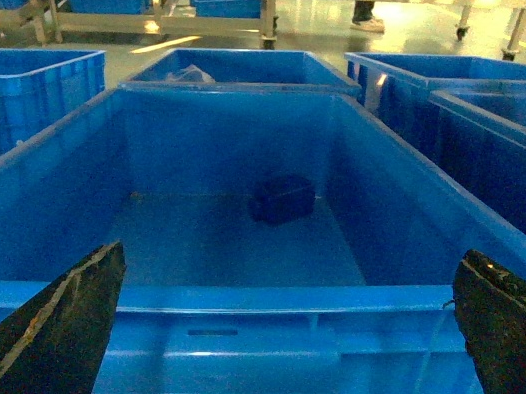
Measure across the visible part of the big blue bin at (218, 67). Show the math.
Real size ≈ 35.0 cm
Opposite edges: (148, 64), (343, 74)
Apparent size = √((343 − 148)² + (74 − 64)²) = 195 px
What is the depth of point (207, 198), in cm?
58.7
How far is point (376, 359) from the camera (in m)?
0.179
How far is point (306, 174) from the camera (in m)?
0.585
